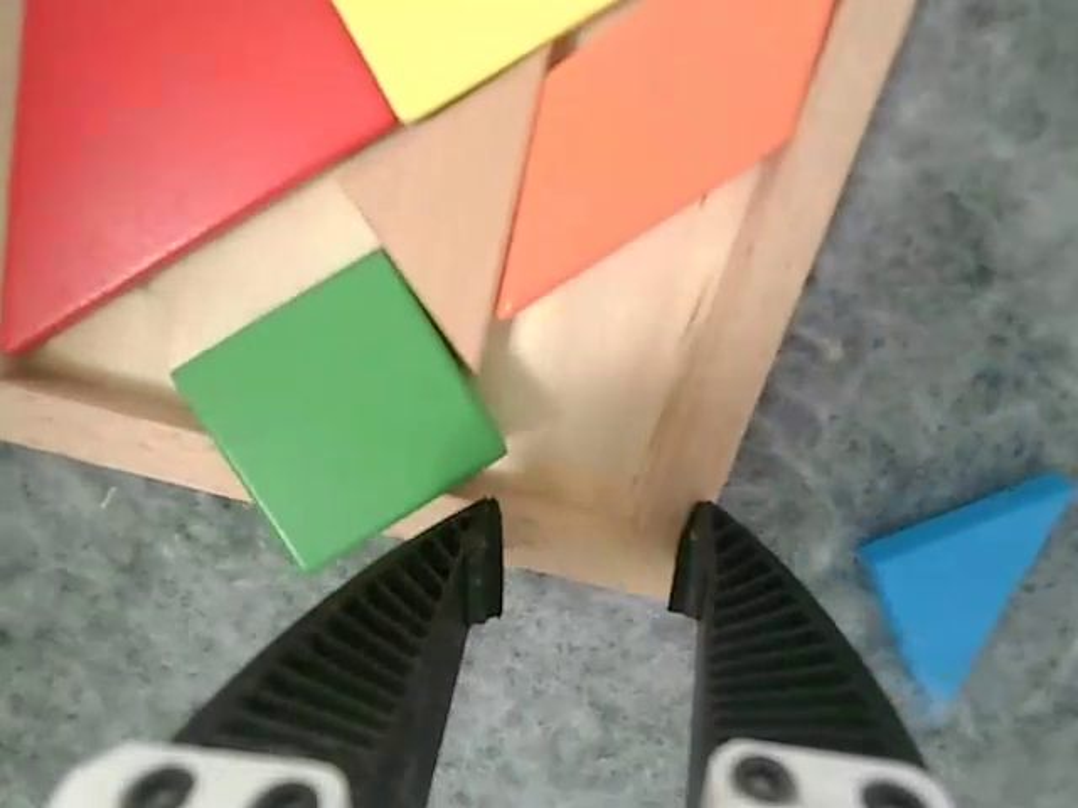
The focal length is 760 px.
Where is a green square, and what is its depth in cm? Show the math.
Position in the image: (339, 406)
Edges: (237, 475), (449, 347)
Size in the image = sqrt((449 - 237)^2 + (475 - 347)^2) = 248 px
Real size ≈ 3.7 cm
Depth = focal length * real size / size in the image = 760 * 3.7 / 248 = 11.3 cm
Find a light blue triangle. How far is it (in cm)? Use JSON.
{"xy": [960, 564], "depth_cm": 13.1}
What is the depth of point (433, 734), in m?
0.102
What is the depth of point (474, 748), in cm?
15.1
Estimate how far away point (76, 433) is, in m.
0.122
